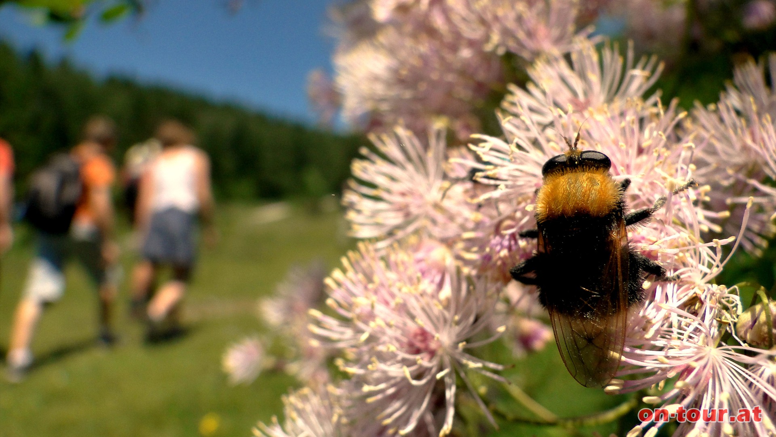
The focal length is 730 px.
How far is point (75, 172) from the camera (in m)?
4.758
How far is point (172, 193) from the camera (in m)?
4.781
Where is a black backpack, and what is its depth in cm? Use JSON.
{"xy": [54, 194], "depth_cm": 466.0}
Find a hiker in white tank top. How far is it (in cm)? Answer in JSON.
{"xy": [171, 226], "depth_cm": 477.4}
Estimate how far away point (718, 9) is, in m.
2.252
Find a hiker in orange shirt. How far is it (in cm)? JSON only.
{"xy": [77, 245], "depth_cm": 486.9}
